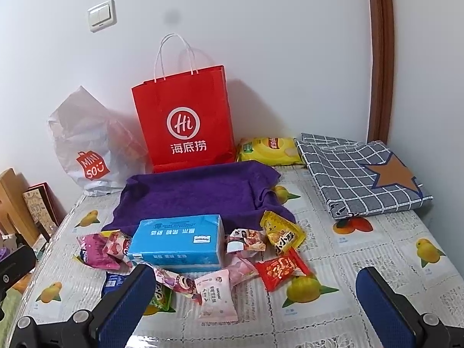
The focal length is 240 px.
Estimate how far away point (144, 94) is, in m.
0.478
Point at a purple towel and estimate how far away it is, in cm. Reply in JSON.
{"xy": [235, 190], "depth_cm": 55.0}
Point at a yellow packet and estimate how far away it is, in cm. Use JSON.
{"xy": [284, 233], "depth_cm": 38.8}
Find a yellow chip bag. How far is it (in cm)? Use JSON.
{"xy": [267, 150], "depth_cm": 62.6}
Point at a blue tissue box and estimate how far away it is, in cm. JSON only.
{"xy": [188, 244], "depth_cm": 35.0}
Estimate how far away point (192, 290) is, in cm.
32.6
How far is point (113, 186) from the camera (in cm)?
58.5
